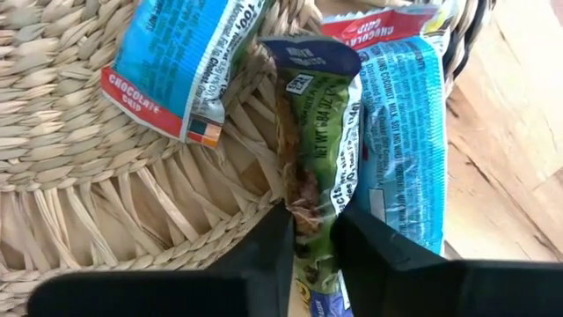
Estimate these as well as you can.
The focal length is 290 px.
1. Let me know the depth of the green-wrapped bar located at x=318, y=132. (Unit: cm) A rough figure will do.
The camera is 8 cm from the green-wrapped bar located at x=318, y=132.
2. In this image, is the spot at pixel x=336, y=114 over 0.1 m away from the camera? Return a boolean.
false
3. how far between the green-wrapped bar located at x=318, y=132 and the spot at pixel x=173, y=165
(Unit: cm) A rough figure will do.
It's about 6 cm.
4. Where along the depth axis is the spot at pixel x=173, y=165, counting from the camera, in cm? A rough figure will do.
It's about 11 cm away.
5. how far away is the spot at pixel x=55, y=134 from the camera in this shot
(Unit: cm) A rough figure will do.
The depth is 10 cm.
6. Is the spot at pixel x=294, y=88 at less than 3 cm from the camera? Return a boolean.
false
